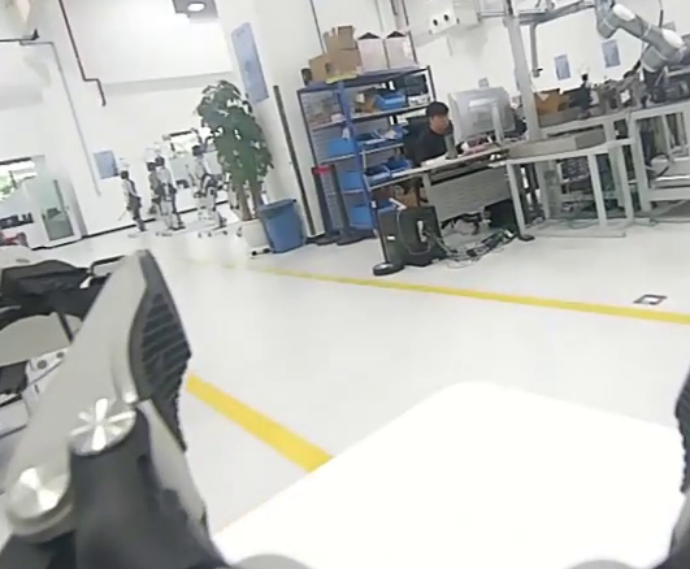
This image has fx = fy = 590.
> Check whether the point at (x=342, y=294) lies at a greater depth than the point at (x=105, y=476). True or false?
true
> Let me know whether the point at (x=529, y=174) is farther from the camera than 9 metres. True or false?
false
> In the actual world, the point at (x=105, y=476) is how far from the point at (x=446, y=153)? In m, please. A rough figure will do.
The distance separating the point at (x=105, y=476) and the point at (x=446, y=153) is roughly 4.9 metres.
